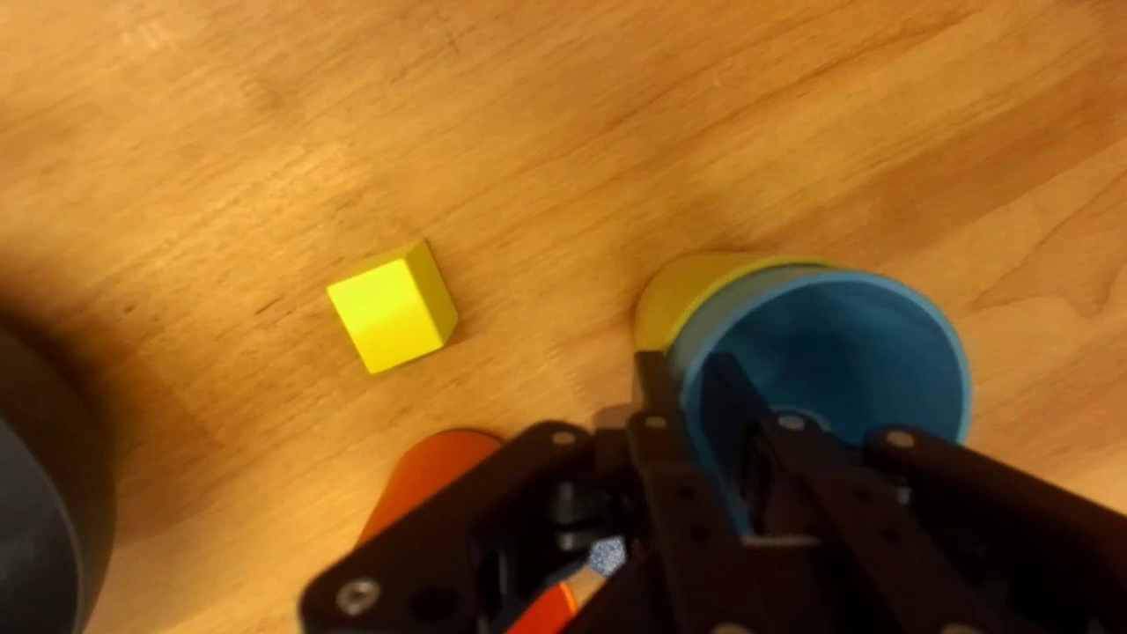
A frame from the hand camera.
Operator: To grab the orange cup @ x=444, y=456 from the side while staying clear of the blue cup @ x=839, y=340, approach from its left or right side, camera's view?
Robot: left
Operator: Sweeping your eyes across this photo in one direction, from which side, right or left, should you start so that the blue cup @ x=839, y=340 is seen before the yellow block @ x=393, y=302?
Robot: right
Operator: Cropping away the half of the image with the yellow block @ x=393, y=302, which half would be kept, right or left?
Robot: right
